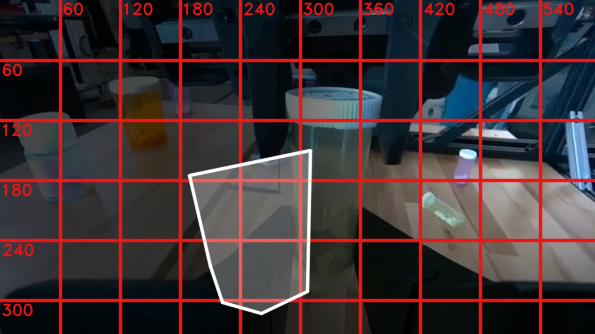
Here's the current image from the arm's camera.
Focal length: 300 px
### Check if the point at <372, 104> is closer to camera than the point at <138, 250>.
Yes.

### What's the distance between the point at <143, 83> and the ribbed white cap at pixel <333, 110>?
28.0 centimeters.

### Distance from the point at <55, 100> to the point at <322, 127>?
369.1 centimeters.

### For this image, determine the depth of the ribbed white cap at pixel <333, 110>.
7.7 centimeters.

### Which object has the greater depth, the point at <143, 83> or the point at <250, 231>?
The point at <250, 231>.

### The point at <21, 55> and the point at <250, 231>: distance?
414.6 centimeters.

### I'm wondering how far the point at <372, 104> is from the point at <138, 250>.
17.3 centimeters.

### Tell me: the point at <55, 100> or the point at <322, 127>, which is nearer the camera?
The point at <322, 127>.

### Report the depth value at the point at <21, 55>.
314.0 centimeters.

